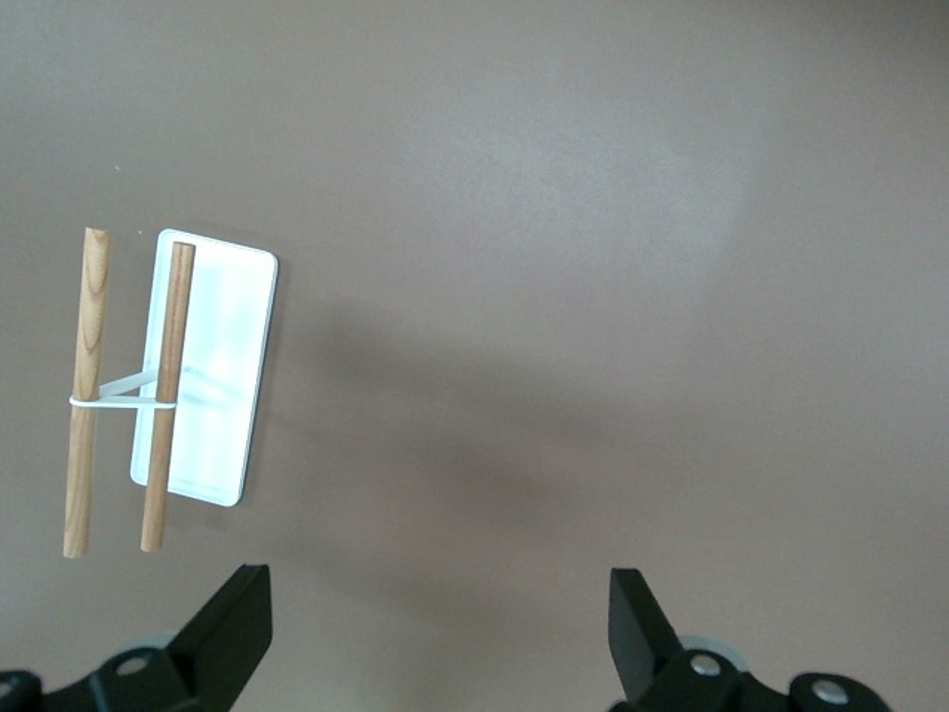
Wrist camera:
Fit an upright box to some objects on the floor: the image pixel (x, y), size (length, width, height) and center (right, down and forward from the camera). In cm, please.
- wooden stick rack: [194, 395]; [24.2, 11.2, 14.1]; [-25.3, 2.4, 45.4] cm

